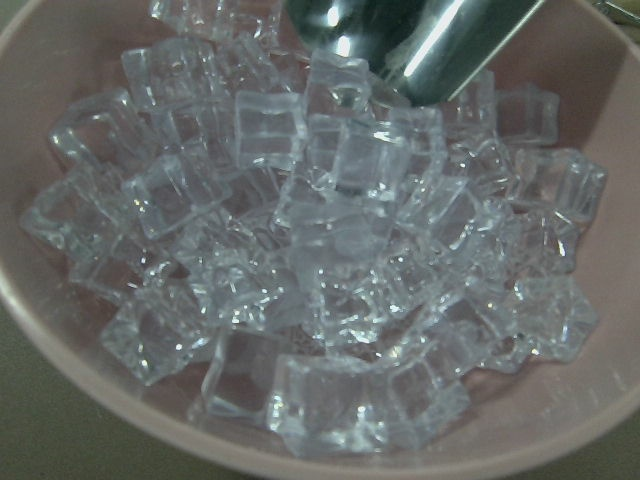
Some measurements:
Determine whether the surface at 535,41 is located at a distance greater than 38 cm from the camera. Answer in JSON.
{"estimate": false}
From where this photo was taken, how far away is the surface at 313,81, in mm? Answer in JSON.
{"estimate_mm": 191}
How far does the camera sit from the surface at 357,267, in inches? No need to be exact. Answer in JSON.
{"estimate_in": 6}
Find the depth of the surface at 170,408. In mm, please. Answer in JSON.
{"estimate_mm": 92}
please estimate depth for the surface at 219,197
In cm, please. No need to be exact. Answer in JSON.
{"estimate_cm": 16}
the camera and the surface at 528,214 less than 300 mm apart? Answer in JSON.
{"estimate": true}
